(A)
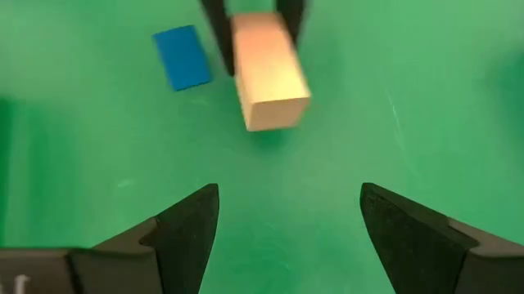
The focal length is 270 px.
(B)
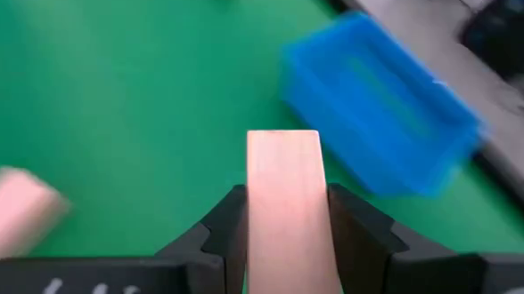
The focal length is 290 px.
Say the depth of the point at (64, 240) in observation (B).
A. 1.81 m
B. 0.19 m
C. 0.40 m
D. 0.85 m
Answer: B
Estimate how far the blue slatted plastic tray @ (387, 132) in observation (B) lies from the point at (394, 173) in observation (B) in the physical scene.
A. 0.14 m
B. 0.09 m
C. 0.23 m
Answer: B
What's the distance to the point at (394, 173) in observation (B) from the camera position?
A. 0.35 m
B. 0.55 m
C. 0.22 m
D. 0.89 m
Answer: C
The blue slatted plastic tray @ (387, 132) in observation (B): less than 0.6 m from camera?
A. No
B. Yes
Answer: B
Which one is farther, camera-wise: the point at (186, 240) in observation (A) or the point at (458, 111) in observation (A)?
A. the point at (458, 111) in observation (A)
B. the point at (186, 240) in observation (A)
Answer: A
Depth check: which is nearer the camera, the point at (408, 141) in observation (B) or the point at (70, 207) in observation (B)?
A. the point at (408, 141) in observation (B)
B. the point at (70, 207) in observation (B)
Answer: B
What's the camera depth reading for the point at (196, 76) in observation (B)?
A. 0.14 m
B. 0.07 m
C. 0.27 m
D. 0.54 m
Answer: C
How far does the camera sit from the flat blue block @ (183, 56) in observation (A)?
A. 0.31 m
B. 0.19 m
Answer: B
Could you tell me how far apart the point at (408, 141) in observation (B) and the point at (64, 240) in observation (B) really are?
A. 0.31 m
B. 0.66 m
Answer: A
